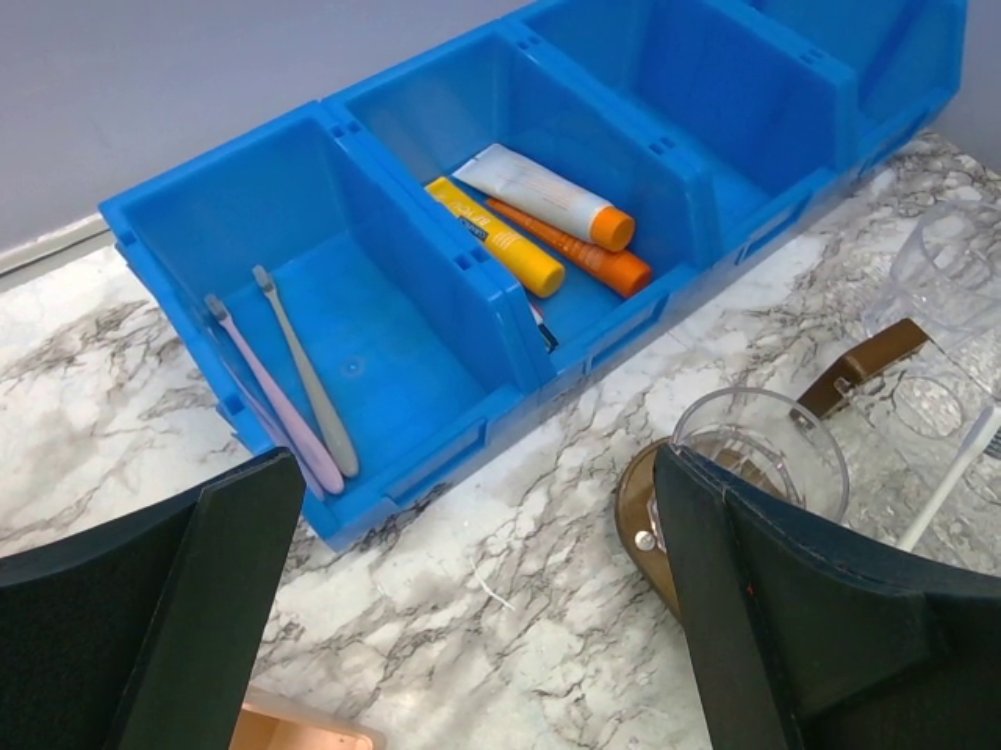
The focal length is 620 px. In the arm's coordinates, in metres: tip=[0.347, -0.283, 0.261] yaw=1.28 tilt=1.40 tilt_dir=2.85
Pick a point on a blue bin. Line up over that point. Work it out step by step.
Blue bin: pixel (391, 336)
Where the gripper would land: (486, 623)
Offset right in the picture ≈ -0.071 m
Offset up in the picture ≈ 0.194 m
Picture right, in the arm's axes = (cos(yaw), sin(yaw)) = (cos(1.28), sin(1.28)) = (0.287, 0.958)
Picture up, in the arm's axes = (-sin(yaw), cos(yaw)) = (-0.958, 0.287)
Move = offset right × picture right + offset up × picture up = -0.071 × (0.287, 0.958) + 0.194 × (-0.958, 0.287) = (-0.206, -0.012) m
Target = tip + move = (0.347, -0.283) + (-0.206, -0.012) = (0.141, -0.295) m
Distance to move = √((-0.206)² + (-0.012)²) = 0.206 m
Lined up before moving (within 0.02 m)? 0.206 ≥ 0.02, so no
